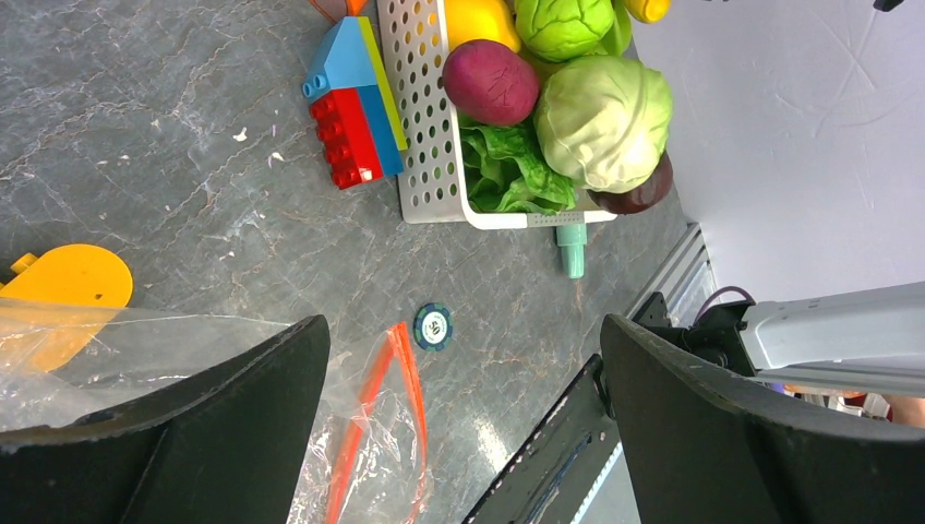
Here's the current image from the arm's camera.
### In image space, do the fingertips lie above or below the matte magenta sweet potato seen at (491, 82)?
In the image, the fingertips are below the matte magenta sweet potato seen at (491, 82).

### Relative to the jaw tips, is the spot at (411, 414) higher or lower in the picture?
The spot at (411, 414) is lower in the picture.

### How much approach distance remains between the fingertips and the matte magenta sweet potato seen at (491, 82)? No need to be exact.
Roughly 177 mm ahead of the tips.

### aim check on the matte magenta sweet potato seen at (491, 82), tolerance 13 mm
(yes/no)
No

